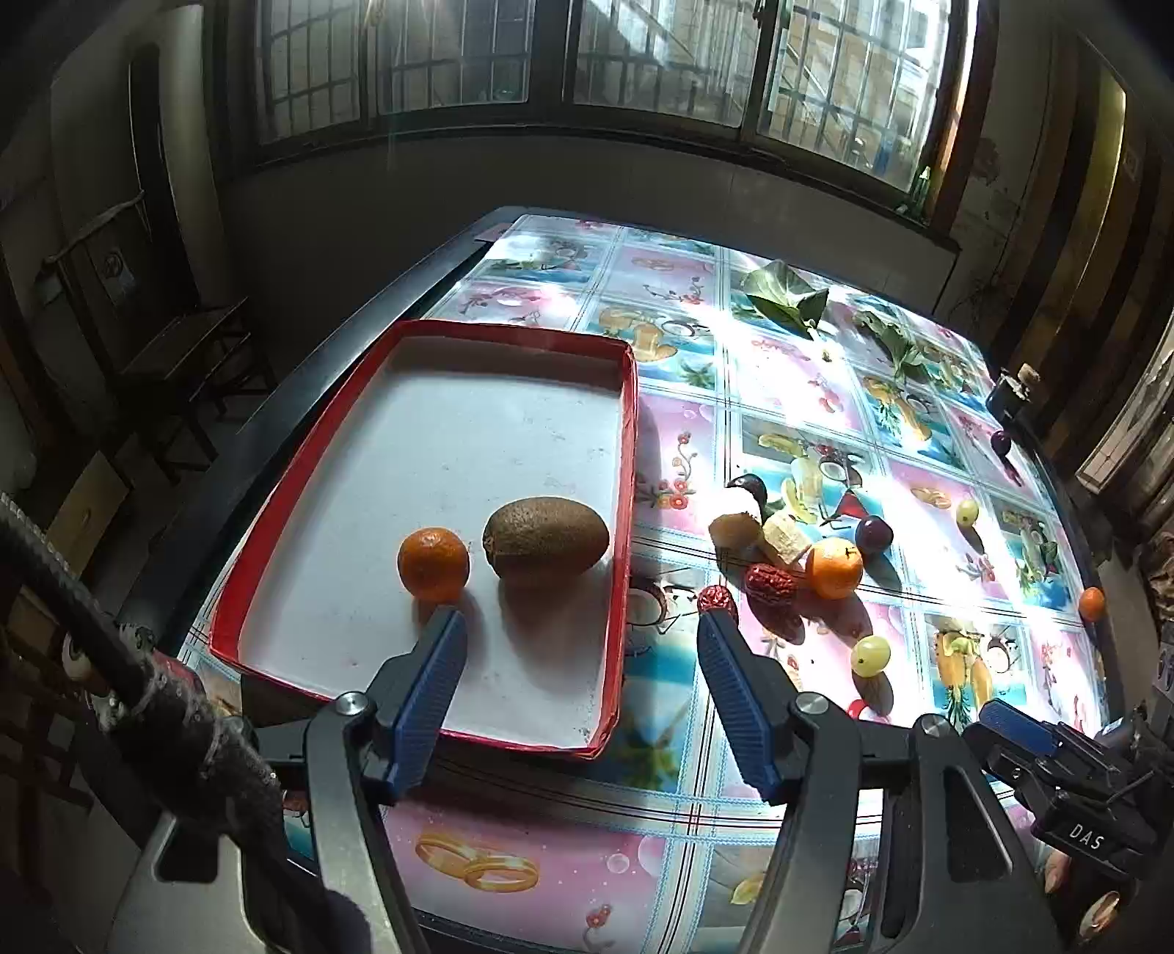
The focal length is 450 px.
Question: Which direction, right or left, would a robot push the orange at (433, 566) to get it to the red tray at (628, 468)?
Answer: right

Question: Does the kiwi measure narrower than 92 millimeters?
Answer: yep

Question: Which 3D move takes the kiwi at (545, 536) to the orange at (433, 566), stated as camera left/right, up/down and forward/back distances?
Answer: left by 52 millimeters, down by 14 millimeters, back by 7 millimeters

